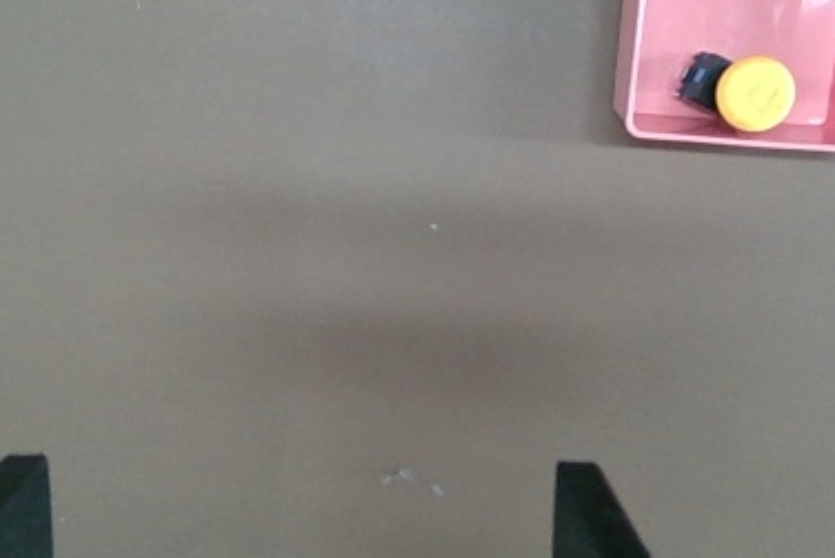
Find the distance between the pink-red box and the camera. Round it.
approx. 0.50 m
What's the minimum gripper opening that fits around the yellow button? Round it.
approx. 0.04 m
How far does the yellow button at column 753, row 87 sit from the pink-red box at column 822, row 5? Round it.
approx. 0.11 m
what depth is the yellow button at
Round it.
approx. 0.44 m
